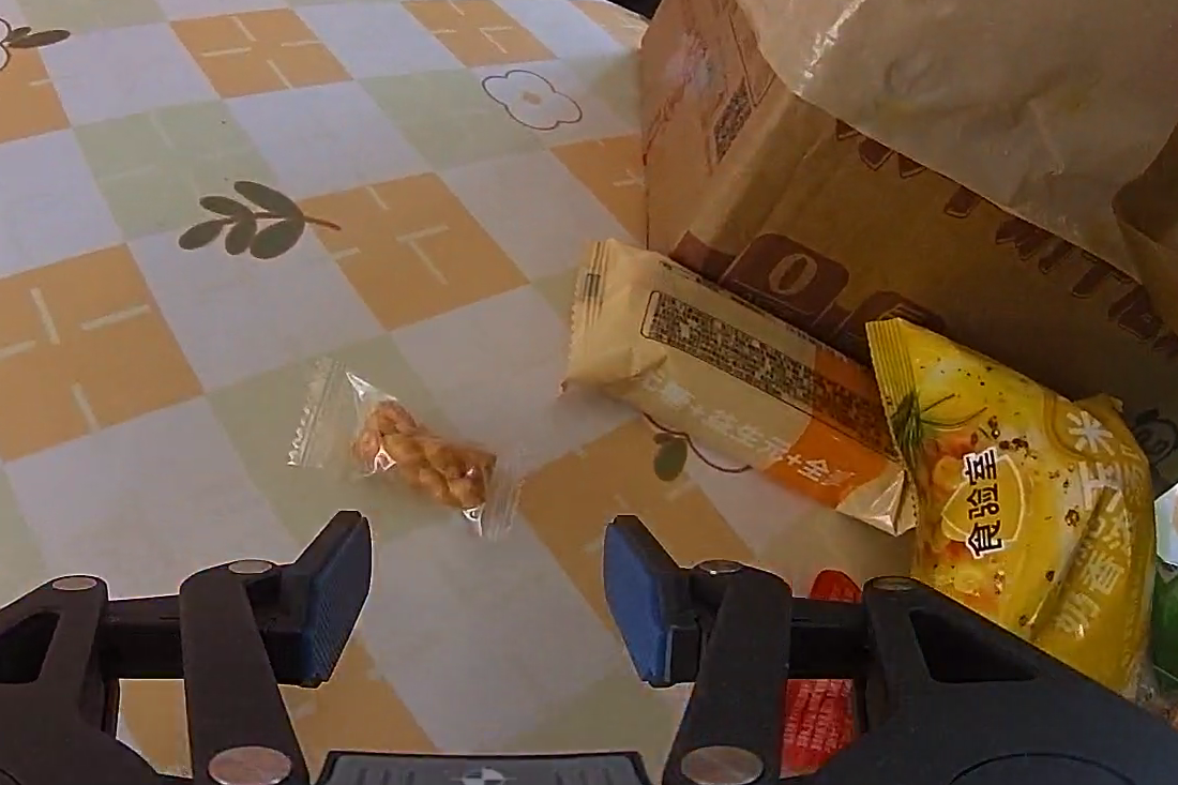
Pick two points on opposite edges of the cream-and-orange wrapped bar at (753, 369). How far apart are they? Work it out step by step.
Physical span ≈ 4.4 cm
Endpoints: (714, 449), (778, 321)
Span in pixels = sqrt((778 - 714)^2 + (449 - 321)^2) = 143 px
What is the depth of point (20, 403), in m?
0.171
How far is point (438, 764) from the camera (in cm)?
6.0
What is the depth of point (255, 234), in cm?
22.9
